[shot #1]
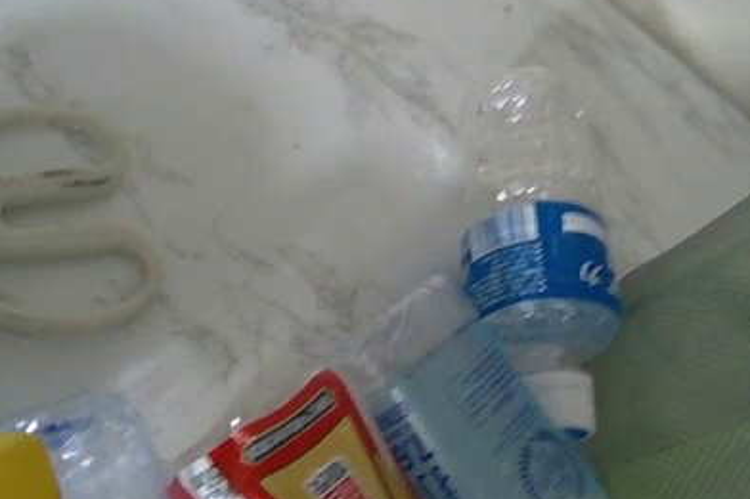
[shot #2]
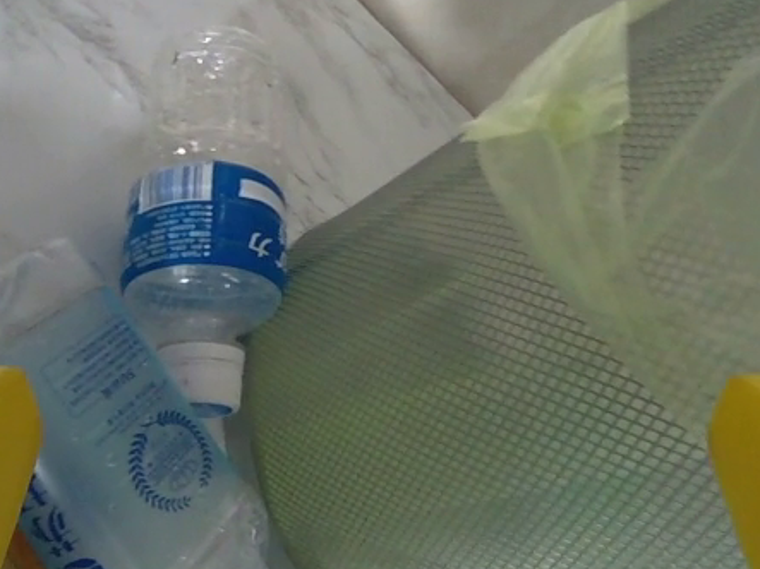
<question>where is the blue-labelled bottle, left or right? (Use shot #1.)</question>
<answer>Right</answer>
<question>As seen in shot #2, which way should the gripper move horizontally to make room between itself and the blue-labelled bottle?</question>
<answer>Right</answer>
